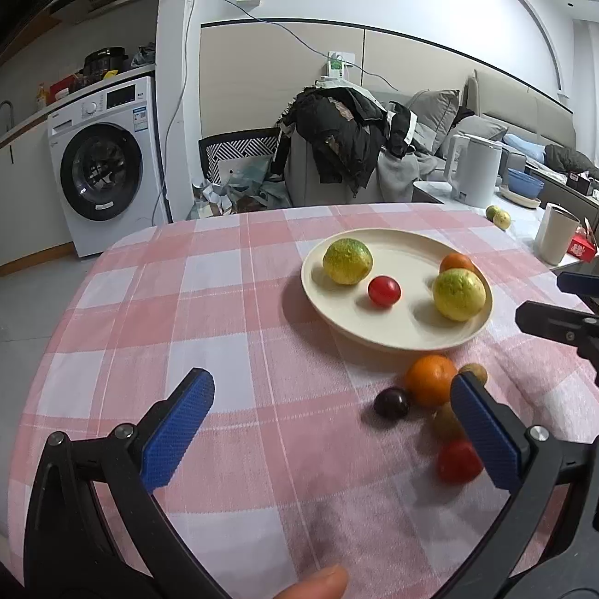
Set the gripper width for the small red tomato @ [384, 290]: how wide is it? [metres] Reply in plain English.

Probably around 0.033 metres.

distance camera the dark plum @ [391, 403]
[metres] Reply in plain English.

0.185 metres, roughly.

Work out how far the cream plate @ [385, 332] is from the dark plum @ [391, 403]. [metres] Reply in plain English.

approx 0.082 metres

